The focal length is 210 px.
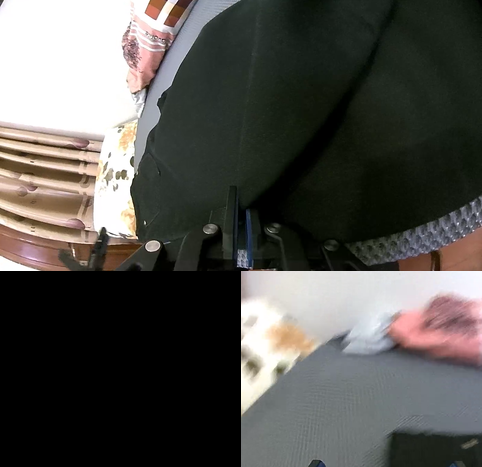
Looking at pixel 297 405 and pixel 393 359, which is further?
pixel 393 359

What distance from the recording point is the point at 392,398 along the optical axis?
407 mm

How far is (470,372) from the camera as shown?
1.634ft

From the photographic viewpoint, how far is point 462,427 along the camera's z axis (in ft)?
1.046

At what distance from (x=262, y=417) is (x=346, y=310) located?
51.2 centimetres

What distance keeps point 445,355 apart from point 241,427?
52.4 centimetres

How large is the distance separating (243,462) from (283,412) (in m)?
0.131

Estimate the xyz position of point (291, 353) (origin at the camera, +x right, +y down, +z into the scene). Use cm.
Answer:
(-20.8, -5.1, 61.1)

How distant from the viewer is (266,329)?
615 mm

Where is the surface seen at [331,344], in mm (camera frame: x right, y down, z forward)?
(-103, -85, 715)

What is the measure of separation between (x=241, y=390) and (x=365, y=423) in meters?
0.297

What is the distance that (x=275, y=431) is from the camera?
0.337 metres

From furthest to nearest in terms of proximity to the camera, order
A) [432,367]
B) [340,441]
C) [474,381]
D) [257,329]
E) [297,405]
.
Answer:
[257,329], [432,367], [474,381], [297,405], [340,441]

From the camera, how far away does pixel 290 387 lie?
465 millimetres

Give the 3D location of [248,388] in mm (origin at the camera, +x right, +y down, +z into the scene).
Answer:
(-263, 35, 439)

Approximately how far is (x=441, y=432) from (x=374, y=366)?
26.9cm

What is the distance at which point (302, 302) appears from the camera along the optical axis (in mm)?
791

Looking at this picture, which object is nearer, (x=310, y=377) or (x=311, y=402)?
(x=311, y=402)

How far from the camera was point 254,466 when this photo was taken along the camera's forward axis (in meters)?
0.268

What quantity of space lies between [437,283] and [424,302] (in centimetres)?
8.0

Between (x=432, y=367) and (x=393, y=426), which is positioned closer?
(x=393, y=426)

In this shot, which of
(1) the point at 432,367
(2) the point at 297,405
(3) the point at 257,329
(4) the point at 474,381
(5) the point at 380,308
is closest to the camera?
(2) the point at 297,405

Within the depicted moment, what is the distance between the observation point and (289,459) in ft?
0.919
